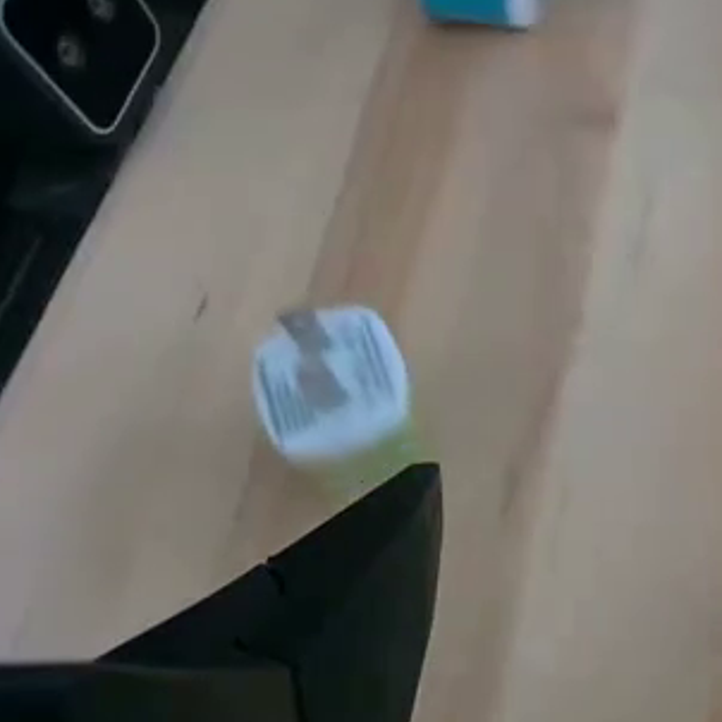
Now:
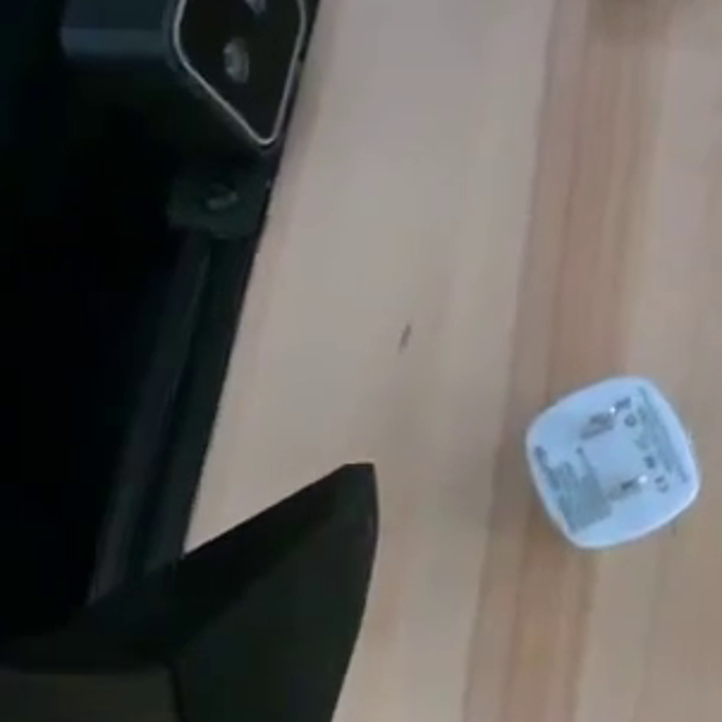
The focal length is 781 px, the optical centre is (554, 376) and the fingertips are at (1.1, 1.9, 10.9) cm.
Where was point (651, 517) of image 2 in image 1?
[357, 433]
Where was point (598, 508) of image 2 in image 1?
[304, 416]
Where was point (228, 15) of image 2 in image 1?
[65, 14]
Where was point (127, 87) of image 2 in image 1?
out of view
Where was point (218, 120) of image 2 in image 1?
[44, 96]
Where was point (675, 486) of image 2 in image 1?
[383, 404]
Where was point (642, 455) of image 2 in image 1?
[355, 373]
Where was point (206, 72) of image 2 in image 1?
[32, 50]
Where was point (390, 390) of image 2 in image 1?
[179, 352]
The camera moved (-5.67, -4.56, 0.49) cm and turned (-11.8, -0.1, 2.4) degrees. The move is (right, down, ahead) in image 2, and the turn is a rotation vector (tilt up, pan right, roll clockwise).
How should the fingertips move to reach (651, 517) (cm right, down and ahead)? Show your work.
Match in image 1: (357, 433)
Lens distortion: small
With the camera's turn undone = (357, 433) rotated by (11.8, 0.1, -2.4) degrees = (357, 280)
Shift in x = 357 - 651 = -294 px
Pixels from centre = 357 - 554 = -197 px
Depth = (focal length * move right - pixels from centre * move ahead) / shift = (781 * (-5.67) - (-197) * 0.49) / (-294) = (-4428.27 - (-96.53)) / (-294) = -4331.74 / (-294) = 14.7 cm
Right of the camera = (x - centre x) * depth / focal length = (651 - 554) * 14.7 / 781 = 1.8 cm
Down from the camera = (y - centre y) * depth / focal length = (517 - 376) * 14.7 / 781 = 2.7 cm
Offset = (right, down, depth) - fingertips = (1.8, 2.7, 14.7) - (1.1, 1.9, 10.9) = (0.7, 0.8, 3.8) cm
Between the fingers? no
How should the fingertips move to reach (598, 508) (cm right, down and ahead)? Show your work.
Match in image 1: (304, 416)
Lens distortion: small
With the camera's turn undone = (304, 416) rotated by (11.8, 0.1, -2.4) degrees = (302, 265)
Shift in x = 302 - 598 = -296 px
Pixels from centre = 302 - 554 = -252 px
Depth = (focal length * move right - pixels from centre * move ahead) / shift = (781 * (-5.67) - (-252) * 0.49) / (-296) = (-4428.27 - (-123.48)) / (-296) = -4304.79 / (-296) = 14.5 cm
Right of the camera = (x - centre x) * depth / focal length = (598 - 554) * 14.5 / 781 = 0.8 cm
Down from the camera = (y - centre y) * depth / focal length = (508 - 376) * 14.5 / 781 = 2.5 cm
Offset = (right, down, depth) - fingertips = (0.8, 2.5, 14.5) - (1.1, 1.9, 10.9) = (-0.3, 0.6, 3.6) cm
Between the fingers? no
